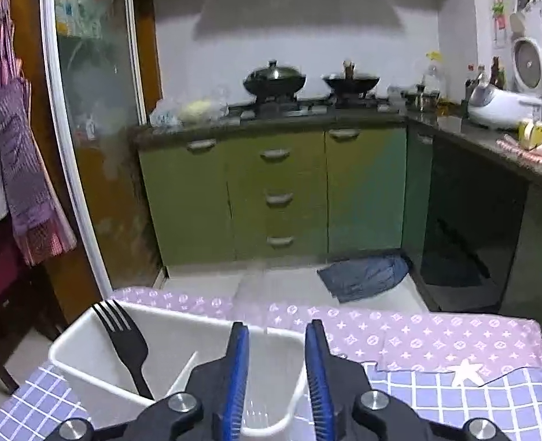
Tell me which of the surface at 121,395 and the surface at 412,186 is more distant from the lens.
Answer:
The surface at 412,186.
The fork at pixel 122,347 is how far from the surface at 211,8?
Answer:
211.2 cm.
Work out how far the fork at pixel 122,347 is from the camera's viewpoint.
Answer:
20.6 cm.
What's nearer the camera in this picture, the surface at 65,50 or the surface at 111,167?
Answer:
The surface at 65,50.
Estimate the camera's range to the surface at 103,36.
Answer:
128.1 cm.
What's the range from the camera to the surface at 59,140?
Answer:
98.3 cm.
